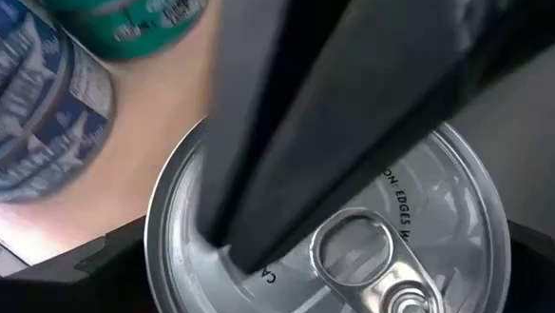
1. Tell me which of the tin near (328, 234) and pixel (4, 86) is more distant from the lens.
Pixel (4, 86), it's more distant.
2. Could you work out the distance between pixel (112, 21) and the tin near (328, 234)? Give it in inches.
Looks like 5.8 in.
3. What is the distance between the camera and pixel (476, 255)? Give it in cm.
The depth is 6.8 cm.
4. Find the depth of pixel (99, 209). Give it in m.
I'd say 0.143 m.
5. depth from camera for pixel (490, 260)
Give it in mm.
About 68 mm from the camera.
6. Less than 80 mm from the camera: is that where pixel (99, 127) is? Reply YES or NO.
NO
